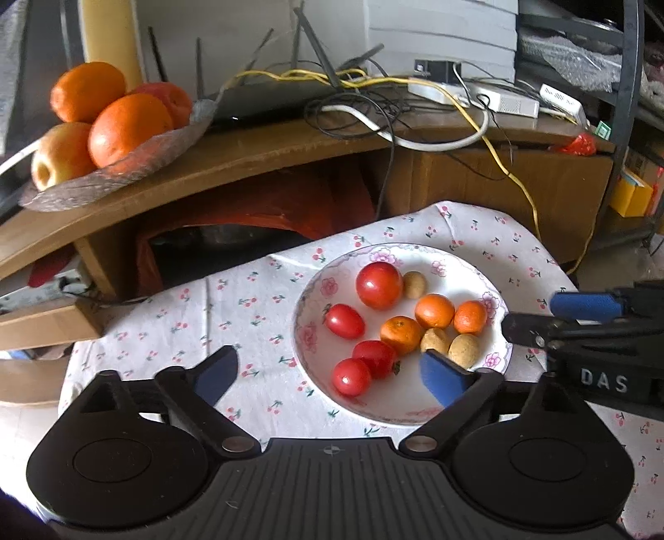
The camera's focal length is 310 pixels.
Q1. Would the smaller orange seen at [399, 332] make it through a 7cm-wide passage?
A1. yes

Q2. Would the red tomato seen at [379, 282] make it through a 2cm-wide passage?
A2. no

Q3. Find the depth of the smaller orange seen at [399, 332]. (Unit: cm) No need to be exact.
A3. 24cm

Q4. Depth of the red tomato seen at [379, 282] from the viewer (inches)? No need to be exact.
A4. 10in

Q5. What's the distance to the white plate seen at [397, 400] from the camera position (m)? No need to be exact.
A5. 0.22m

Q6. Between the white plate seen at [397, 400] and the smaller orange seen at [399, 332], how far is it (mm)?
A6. 53mm

